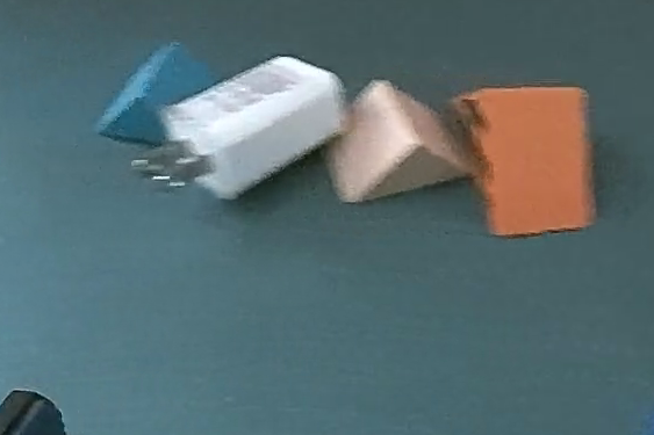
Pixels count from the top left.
Toward the orange rectangular block at pixel column 534, row 160: must the blue wedge at pixel column 155, row 94 shift left or right in the frame?
Right.
To put the tan wooden triangular block at pixel column 393, row 143 where the orange rectangular block at pixel column 534, row 160 is, should it go right or left in the photo?
Right.
From the viewpoint of the camera, is the orange rectangular block at pixel column 534, row 160 to the right or left of the white plug adapter at pixel column 253, row 125?
Right.
In this gripper camera view, is the tan wooden triangular block at pixel column 393, row 143 narrow enough to fit between fingers that open to 2 cm? (Y/N)
N.
On the screen, to get to the orange rectangular block at pixel column 534, row 160, which vertical direction does the blue wedge at pixel column 155, row 94 need to take?
Down.
